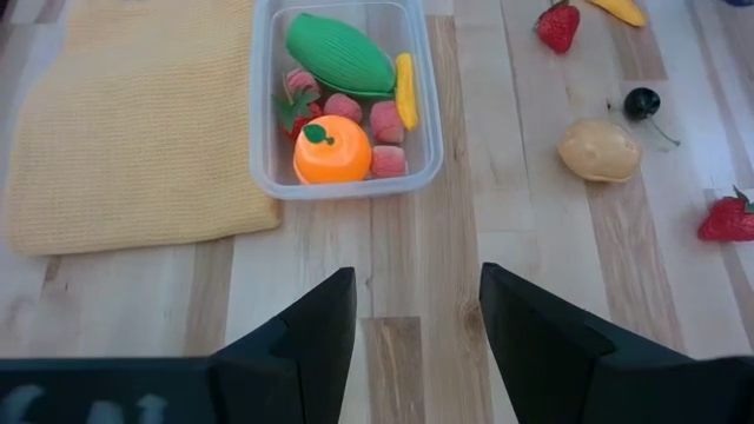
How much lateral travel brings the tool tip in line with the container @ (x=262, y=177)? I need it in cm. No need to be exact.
Left by 8 cm
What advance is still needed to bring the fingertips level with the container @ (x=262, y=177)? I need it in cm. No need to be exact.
13 cm
